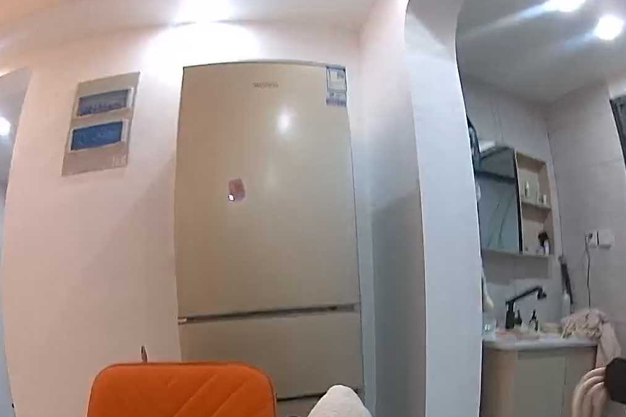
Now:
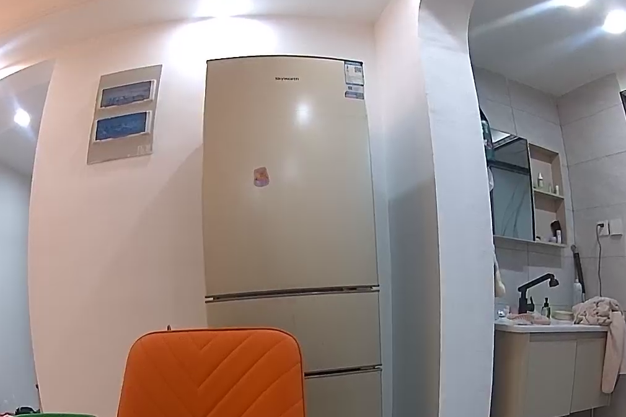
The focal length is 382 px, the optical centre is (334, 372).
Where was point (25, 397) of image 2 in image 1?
[3, 414]
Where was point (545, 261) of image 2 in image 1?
[532, 273]
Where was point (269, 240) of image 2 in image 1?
[245, 257]
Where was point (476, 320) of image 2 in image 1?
[463, 336]
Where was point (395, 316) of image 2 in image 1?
[378, 333]
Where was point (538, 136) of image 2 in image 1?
[525, 145]
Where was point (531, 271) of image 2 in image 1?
[518, 284]
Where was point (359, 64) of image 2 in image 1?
[341, 70]
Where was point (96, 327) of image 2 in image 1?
[71, 346]
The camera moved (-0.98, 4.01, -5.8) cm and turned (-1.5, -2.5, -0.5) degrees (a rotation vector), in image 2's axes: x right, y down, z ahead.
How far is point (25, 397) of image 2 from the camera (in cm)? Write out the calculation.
In image 1: (3, 414)
Lens distortion: too large to triangulate
Estimated depth ≈ 236.7 cm
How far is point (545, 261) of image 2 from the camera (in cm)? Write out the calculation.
In image 1: (532, 273)
Lens distortion: too large to triangulate
Estimated depth ≈ 184.4 cm
